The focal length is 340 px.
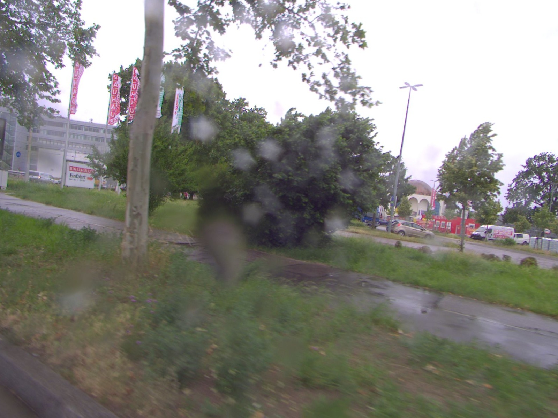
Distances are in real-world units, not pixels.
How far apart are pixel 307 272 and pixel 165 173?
36.4 ft

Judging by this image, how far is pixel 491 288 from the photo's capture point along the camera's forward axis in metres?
8.02

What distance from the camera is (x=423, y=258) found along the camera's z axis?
1315cm

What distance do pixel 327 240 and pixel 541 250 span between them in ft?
108

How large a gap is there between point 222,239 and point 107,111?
28.8 meters

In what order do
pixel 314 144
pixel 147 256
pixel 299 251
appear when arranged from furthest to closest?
1. pixel 299 251
2. pixel 314 144
3. pixel 147 256

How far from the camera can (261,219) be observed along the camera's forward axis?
13.1m

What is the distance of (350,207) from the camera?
1157 centimetres

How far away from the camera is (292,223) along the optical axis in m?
11.0

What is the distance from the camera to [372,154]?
12560mm

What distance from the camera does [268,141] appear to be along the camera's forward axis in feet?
38.2

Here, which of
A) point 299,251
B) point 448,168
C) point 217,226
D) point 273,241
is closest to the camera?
point 299,251

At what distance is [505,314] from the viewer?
672cm

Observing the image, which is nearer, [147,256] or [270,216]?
[147,256]

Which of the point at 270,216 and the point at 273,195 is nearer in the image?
the point at 273,195

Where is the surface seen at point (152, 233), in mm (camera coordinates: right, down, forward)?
(-1843, 342, 5089)

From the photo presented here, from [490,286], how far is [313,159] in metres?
6.20

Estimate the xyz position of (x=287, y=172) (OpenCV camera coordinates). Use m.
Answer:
(0.27, -1.08, 10.62)

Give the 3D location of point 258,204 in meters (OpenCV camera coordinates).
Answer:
(-0.66, -0.14, 11.31)

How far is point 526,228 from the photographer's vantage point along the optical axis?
195 feet

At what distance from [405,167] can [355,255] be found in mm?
24122

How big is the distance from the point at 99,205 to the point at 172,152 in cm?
510

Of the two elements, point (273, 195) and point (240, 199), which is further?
point (240, 199)
